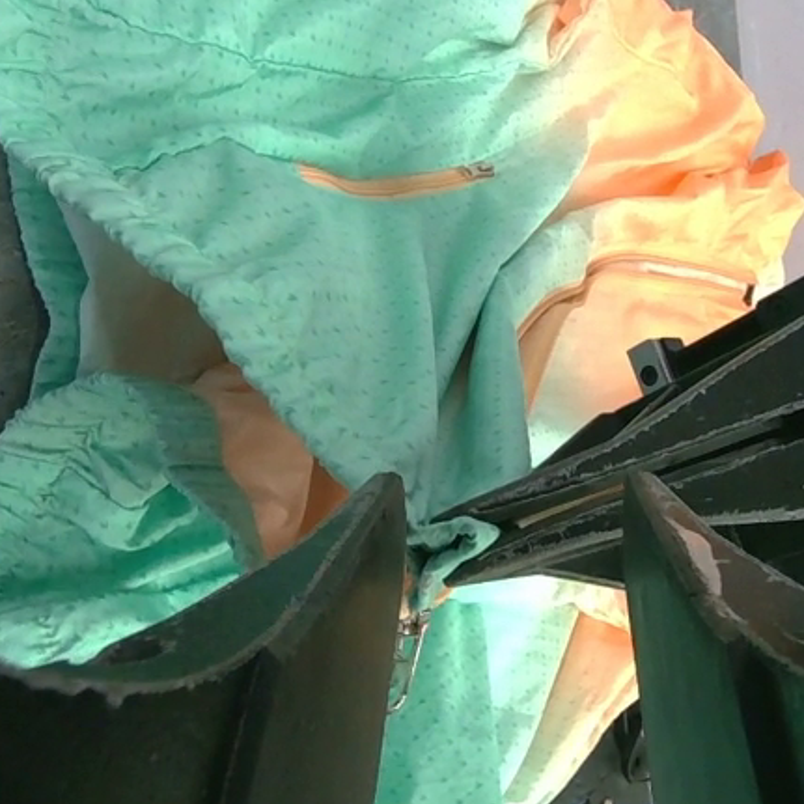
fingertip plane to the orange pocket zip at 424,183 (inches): 8.8
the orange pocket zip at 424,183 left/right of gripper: left
